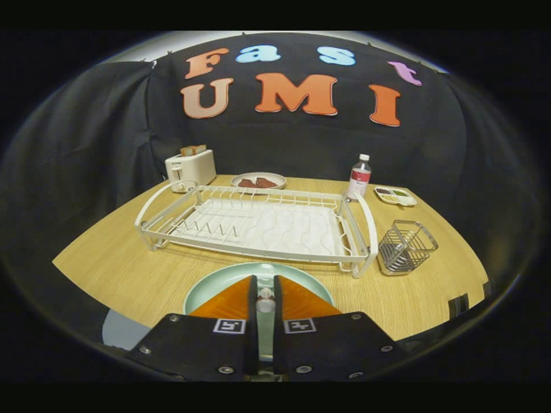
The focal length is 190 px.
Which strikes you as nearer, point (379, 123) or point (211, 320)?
point (211, 320)

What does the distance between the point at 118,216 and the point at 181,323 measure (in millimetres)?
610

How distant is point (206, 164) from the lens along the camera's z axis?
64.7 cm

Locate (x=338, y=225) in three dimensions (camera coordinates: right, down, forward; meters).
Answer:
(0.158, 0.052, 0.449)

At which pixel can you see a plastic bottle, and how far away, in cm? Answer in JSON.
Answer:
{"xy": [360, 176], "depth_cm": 52.1}

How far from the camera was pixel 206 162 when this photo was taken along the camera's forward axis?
641 mm

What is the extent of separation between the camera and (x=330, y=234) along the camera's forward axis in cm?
41.4

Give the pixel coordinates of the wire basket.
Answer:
(407, 246)

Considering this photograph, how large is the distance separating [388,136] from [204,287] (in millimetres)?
880

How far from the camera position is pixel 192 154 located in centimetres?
59.2

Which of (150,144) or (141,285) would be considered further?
(150,144)

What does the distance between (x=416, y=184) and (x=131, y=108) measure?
5.054 ft

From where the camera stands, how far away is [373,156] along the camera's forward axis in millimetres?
722

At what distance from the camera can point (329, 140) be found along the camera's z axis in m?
0.727

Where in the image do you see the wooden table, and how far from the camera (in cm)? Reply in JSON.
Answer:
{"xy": [117, 264], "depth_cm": 27.6}

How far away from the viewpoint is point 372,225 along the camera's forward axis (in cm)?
25.1

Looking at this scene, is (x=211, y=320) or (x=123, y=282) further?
(x=123, y=282)

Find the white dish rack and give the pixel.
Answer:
[366,229]

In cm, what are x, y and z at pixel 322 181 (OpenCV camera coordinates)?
(19.6, -11.8, 75.4)

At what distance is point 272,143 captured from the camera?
776mm

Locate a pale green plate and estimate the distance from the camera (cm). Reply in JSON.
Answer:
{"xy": [222, 282], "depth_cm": 25.9}

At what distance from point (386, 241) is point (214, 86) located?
0.916 metres

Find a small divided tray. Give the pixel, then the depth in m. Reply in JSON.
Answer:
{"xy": [395, 195], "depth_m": 0.605}
